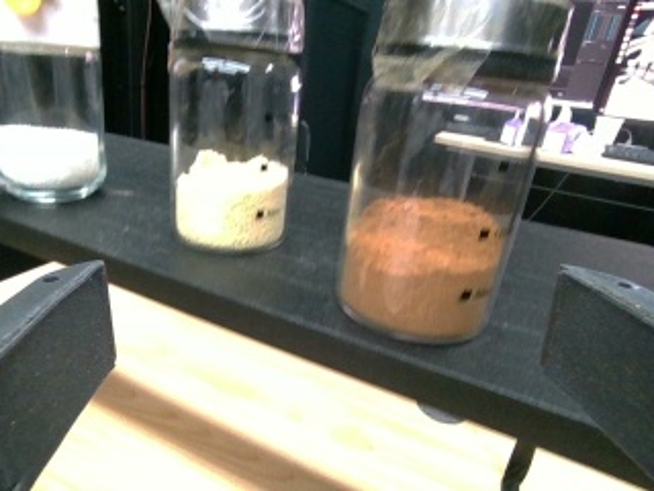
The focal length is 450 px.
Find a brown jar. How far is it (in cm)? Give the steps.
Position in the image: (436, 236)
Endpoints: (355, 141), (529, 179)
Span in pixels = √((529 − 355)² + (179 − 141)²) = 178 px
Real span ≈ 5.5 cm
Distance from the camera = focal length × real span / span in pixels = 450 × 5.5 / 178 = 13.9 cm
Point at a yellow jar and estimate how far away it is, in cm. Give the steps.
Position in the image: (236, 154)
Endpoints: (170, 126), (297, 126)
Span in pixels = 297 − 170 = 127 px
Real span ≈ 5.6 cm
Distance from the camera = focal length × real span / span in pixels = 450 × 5.6 / 127 = 19.8 cm
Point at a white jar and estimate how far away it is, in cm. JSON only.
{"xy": [45, 101], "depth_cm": 22.3}
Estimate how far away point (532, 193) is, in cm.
167.1
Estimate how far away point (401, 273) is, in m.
0.14
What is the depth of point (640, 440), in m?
0.07
